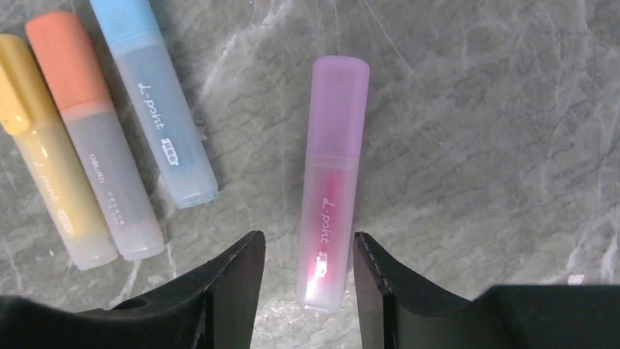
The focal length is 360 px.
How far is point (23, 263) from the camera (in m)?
0.201
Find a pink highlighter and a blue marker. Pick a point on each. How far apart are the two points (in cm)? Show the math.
Pink highlighter: at (341, 73), depth ≈ 14.4 cm
Blue marker: at (131, 52), depth ≈ 15.3 cm
Offset in the image plane ≈ 9.1 cm
Depth offset = 15.3 − 14.4 = 0.9 cm
Total distance = √(offset in the image plane² + depth offset²) = √(9.1² + 0.9²) = 9.1 cm
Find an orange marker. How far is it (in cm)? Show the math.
Position in the image: (56, 33)
Edges: (73, 145), (120, 126)
Apparent size = √((120 − 73)² + (145 − 126)²) = 51 px
True size ≈ 2.3 cm
Distance from the camera = focal length × true size / apparent size = 360 × 2.3 / 51 = 16.2 cm
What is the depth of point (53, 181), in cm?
17.3
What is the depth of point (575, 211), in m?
0.162
